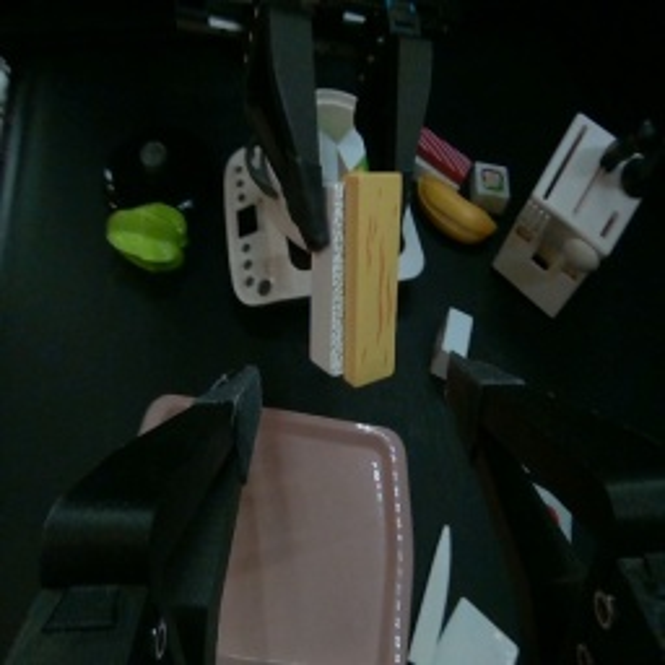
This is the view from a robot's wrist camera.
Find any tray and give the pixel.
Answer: (287,520)
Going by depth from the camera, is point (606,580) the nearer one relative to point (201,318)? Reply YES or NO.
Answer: YES
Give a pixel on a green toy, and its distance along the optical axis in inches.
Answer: (149,235), 15.4 inches
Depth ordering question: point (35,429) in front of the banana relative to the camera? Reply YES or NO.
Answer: YES
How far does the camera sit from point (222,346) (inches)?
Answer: 15.4 inches
